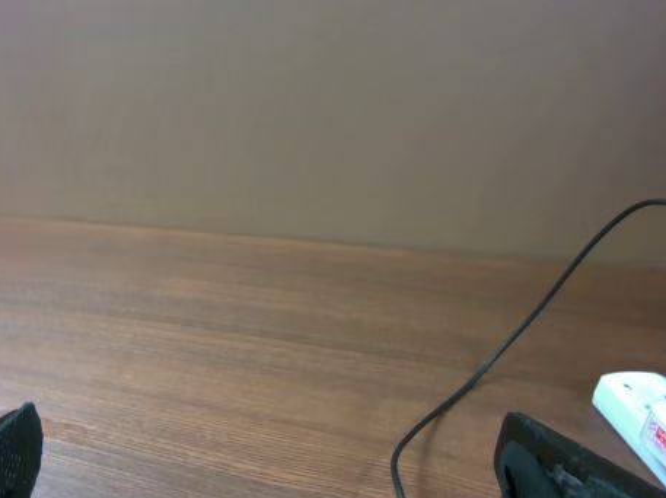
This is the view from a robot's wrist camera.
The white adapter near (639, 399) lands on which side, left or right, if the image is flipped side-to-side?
Left
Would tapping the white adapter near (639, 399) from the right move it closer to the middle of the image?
Yes
